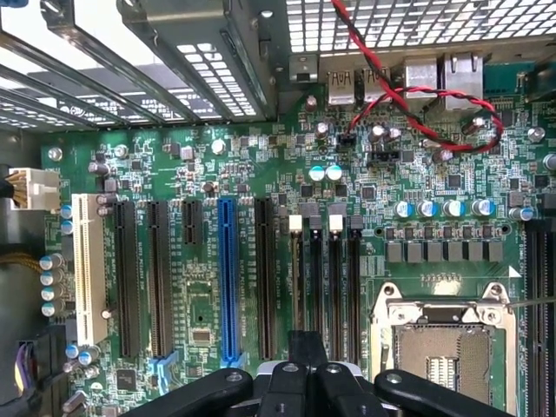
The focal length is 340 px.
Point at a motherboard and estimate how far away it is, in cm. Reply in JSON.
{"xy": [201, 242], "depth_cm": 19.4}
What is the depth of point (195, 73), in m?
0.121
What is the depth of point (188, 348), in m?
0.202
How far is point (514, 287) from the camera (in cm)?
18.3
